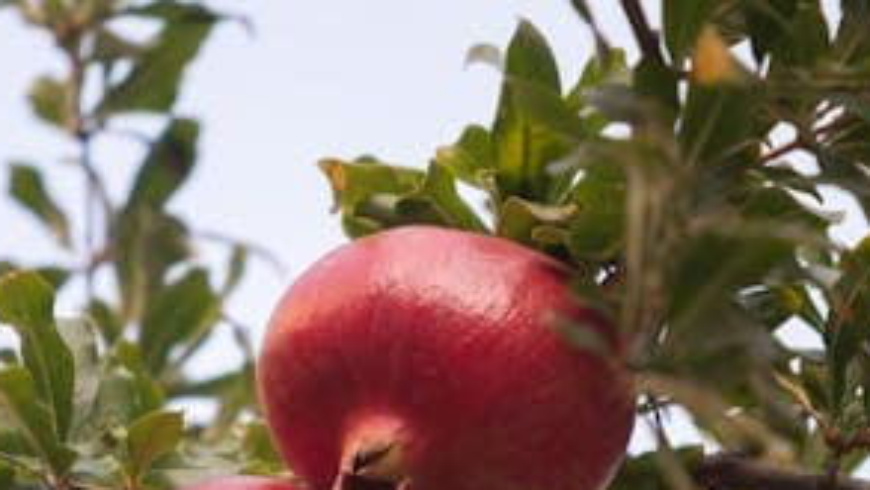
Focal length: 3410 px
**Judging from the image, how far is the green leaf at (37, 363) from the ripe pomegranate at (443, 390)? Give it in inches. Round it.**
roughly 6 in

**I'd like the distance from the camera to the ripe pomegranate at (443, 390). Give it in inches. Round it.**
Roughly 31 in from the viewpoint.

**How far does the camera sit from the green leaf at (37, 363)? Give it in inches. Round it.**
I'd say 35 in.

